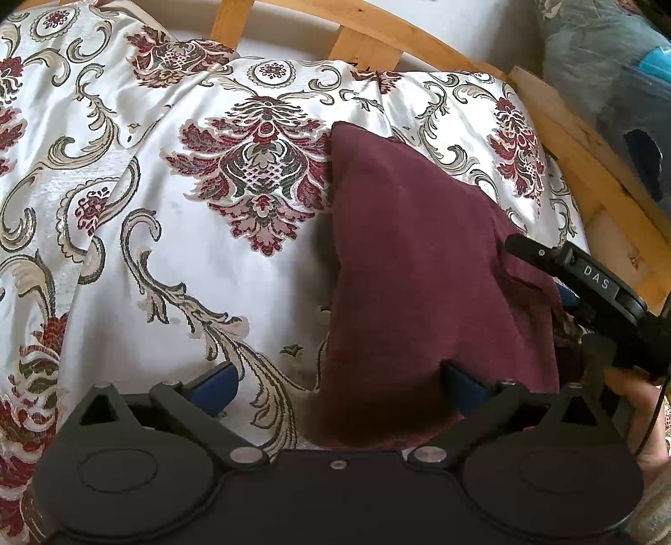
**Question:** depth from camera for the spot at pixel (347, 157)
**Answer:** Roughly 252 millimetres

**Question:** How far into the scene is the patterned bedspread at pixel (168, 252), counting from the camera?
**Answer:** Roughly 181 millimetres

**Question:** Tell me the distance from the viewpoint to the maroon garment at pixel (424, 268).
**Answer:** Roughly 179 millimetres

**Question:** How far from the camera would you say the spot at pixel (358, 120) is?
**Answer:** Roughly 307 millimetres

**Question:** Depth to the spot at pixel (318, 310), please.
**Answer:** Roughly 215 millimetres

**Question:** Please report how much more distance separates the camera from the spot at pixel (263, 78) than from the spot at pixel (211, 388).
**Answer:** Roughly 201 millimetres

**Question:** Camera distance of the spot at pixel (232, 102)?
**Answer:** Roughly 269 millimetres

